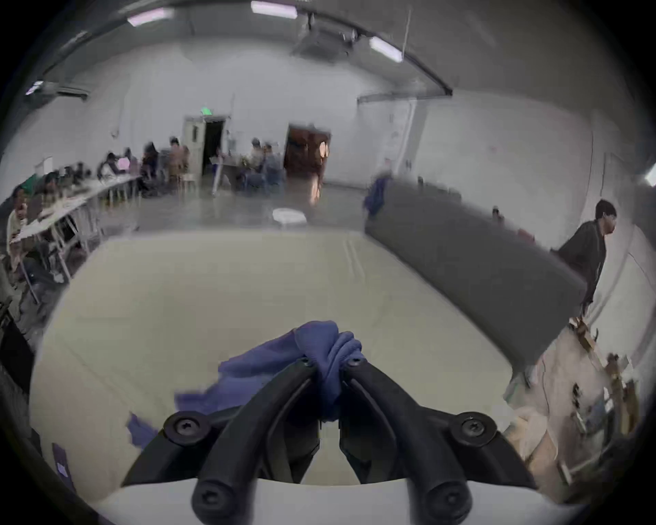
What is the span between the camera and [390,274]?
1.07m

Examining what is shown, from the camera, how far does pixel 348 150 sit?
681.2 centimetres

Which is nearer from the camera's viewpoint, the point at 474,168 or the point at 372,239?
the point at 372,239

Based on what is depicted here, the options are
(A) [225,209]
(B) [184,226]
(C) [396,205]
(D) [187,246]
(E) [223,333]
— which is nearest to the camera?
(E) [223,333]

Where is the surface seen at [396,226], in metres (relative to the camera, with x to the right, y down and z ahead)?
(0.473, -0.248, 1.277)

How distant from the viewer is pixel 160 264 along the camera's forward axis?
734 millimetres

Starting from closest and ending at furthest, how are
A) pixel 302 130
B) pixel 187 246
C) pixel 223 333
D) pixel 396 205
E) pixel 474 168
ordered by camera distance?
pixel 223 333
pixel 187 246
pixel 396 205
pixel 474 168
pixel 302 130

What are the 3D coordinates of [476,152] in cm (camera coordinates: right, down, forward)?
(471.8, -352.1, 437.4)

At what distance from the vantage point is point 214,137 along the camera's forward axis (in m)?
4.77

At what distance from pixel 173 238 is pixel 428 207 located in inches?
61.67

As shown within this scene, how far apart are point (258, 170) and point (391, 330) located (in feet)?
14.70

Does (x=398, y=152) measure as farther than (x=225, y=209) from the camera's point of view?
Yes

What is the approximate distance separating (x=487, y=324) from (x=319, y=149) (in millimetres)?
7375

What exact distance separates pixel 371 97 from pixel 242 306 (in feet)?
25.96

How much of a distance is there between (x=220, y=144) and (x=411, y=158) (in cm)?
693.8

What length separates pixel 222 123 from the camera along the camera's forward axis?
4619 mm

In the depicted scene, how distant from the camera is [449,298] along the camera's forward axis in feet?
3.06

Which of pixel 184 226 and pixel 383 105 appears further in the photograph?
pixel 383 105

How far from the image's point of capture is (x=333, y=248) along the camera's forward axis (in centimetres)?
123.3

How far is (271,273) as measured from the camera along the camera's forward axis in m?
0.88

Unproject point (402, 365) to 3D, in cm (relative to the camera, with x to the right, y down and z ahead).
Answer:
(24.9, 34.4, 56.2)

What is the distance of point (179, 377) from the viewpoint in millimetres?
371

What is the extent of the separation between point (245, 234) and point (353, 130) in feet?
24.01
